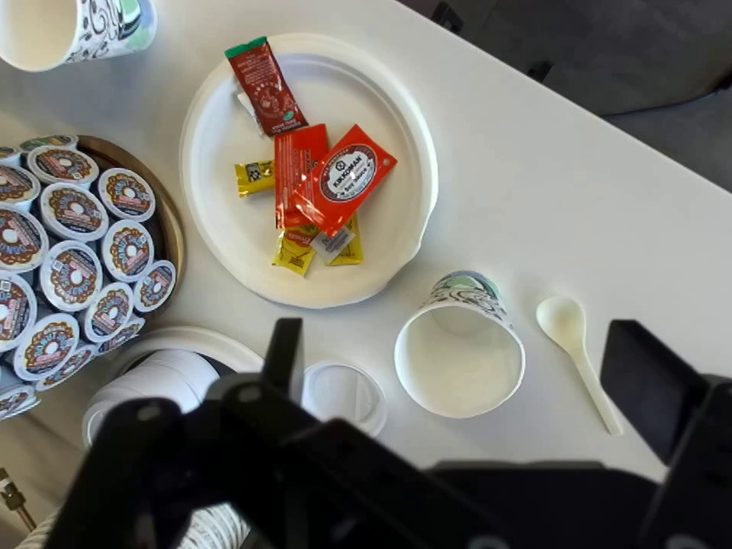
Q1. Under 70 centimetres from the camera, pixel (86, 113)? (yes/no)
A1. Yes.

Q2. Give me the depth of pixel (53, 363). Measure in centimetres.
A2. 38.5

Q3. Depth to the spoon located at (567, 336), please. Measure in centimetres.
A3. 46.9

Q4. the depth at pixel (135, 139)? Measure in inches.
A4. 19.9

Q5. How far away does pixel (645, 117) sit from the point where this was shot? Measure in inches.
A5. 47.0

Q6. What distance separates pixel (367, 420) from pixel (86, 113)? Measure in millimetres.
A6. 391

